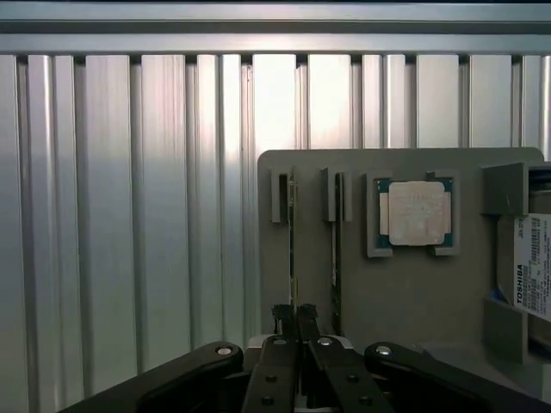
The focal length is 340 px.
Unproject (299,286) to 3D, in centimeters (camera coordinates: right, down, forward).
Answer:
(1.7, 5.3, 23.8)

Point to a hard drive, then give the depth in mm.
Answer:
(533, 271), 204 mm

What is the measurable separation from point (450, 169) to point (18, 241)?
0.316 metres

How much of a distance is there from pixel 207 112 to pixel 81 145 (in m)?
0.095

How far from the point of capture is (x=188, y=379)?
8.8cm

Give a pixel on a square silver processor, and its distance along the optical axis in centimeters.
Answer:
(417, 213), 22.8 centimeters

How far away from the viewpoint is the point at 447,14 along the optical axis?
24.7 centimetres

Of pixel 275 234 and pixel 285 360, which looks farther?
pixel 275 234

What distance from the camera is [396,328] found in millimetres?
242

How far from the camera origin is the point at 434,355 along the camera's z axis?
0.230m

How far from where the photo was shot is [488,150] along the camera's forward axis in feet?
0.801

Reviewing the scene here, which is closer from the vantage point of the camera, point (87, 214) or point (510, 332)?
point (510, 332)

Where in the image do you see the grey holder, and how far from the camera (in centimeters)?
[404, 300], 24.2 centimeters

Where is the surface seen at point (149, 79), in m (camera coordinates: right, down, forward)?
(-0.090, -0.095, 0.243)

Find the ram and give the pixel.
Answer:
(292, 240)

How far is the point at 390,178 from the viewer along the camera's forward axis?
23.1 cm

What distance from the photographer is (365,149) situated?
0.241 metres

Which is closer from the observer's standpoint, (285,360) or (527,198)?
(285,360)

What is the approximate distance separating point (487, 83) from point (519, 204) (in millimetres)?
99

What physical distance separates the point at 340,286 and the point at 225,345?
128mm

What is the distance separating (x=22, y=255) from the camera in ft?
0.795
